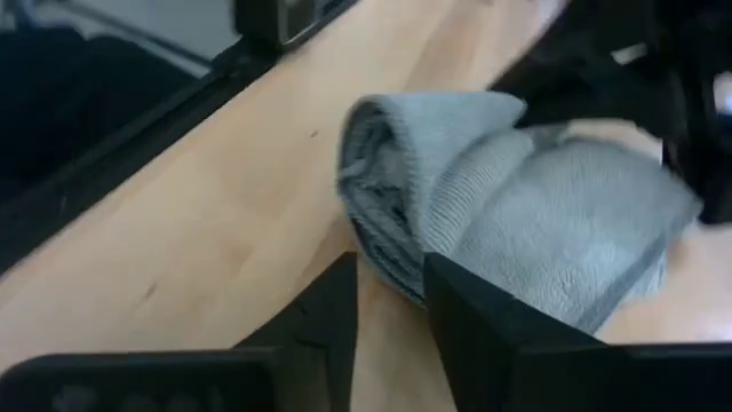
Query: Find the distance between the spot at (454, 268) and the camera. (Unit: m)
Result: 0.09 meters
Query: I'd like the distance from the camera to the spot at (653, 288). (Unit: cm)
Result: 14 centimeters
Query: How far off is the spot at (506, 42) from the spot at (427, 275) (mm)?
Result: 252 millimeters
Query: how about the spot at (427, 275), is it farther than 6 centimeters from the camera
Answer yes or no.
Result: yes
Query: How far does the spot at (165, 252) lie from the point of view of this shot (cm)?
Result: 11 centimeters
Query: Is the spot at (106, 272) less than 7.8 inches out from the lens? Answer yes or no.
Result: yes
